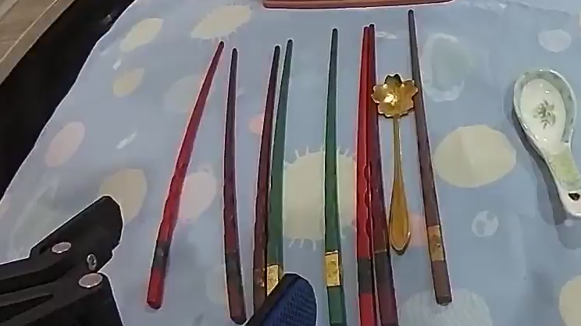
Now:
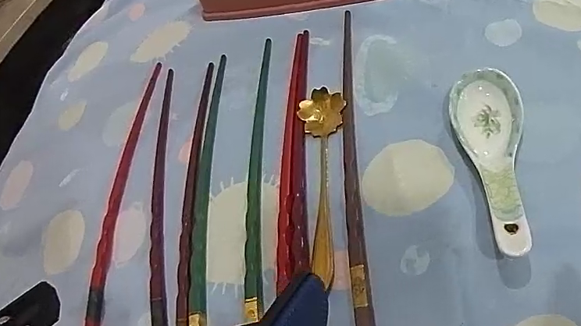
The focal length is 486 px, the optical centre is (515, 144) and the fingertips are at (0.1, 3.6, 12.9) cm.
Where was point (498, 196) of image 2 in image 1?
[560, 171]
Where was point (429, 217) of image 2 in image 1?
[496, 188]
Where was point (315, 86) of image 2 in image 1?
[388, 73]
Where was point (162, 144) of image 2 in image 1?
[231, 115]
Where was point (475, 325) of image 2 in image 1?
[537, 278]
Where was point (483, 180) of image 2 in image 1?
[545, 159]
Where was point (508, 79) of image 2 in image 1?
[563, 79]
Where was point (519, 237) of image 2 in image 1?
out of view
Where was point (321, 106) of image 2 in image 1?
[394, 91]
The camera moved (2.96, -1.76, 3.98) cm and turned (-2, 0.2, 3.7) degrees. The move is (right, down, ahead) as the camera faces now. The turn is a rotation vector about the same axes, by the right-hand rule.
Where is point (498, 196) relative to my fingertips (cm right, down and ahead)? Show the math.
Same point in image 1: (560, 171)
Lens distortion: small
Without the rotation = (560, 171) rotated by (2, -0.2, -3.7) degrees = (559, 151)
Disparity in x = 559 − 498 = 61 px
Pixels from centre = 559 − 515 = 44 px
Depth = (focal length × move right − pixels from centre × move ahead) ÷ disparity = (486 × 2.96 − 44 × 3.98) ÷ 61 = (1438.56 − 175.12) ÷ 61 = 1263.44 ÷ 61 = 20.7 cm
Right of the camera = (x − centre x) × depth ÷ focal length = (498 − 515) × 20.7 ÷ 486 = -0.7 cm
Down from the camera = (y − centre y) × depth ÷ focal length = (196 − 144) × 20.7 ÷ 486 = 2.2 cm
Offset = (right, down, depth) − fingertips = (-0.7, 2.2, 20.7) − (0.1, 3.6, 12.9) = (-0.8, -1.4, 7.8) cm
Between the fingers? no
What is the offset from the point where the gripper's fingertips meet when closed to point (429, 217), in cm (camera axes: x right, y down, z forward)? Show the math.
Same point in image 1: (496, 188)
Lens distortion: small
Without the rotation = (496, 188) rotated by (2, -0.2, -3.7) degrees = (497, 172)
Disparity in x = 497 − 429 = 68 px
Pixels from centre = 497 − 515 = -18 px
Depth = (focal length × move right − pixels from centre × move ahead) ÷ disparity = (486 × 2.96 − (-18) × 3.98) ÷ 68 = (1438.56 − (-71.64)) ÷ 68 = 1510.2 ÷ 68 = 22.2 cm
Right of the camera = (x − centre x) × depth ÷ focal length = (429 − 515) × 22.2 ÷ 486 = -3.9 cm
Down from the camera = (y − centre y) × depth ÷ focal length = (217 − 144) × 22.2 ÷ 486 = 3.3 cm
Offset = (right, down, depth) − fingertips = (-3.9, 3.3, 22.2) − (0.1, 3.6, 12.9) = (-4.0, -0.3, 9.3) cm
Between the fingers? no
